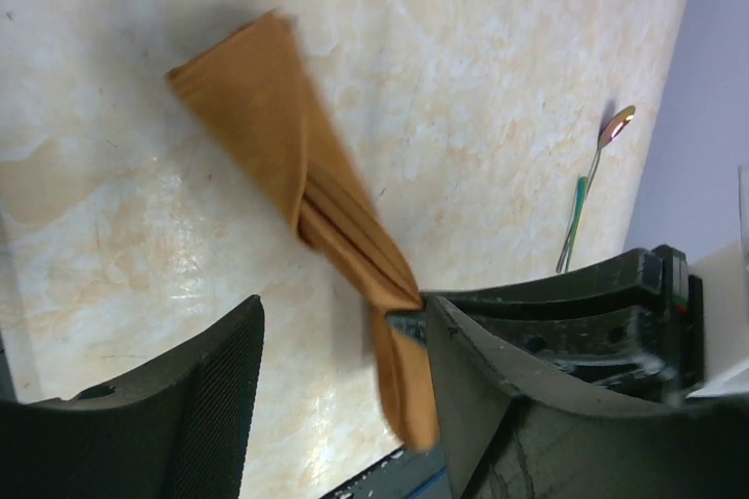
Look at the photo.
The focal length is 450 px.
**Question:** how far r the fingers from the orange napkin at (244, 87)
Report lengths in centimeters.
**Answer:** 10.5 centimetres.

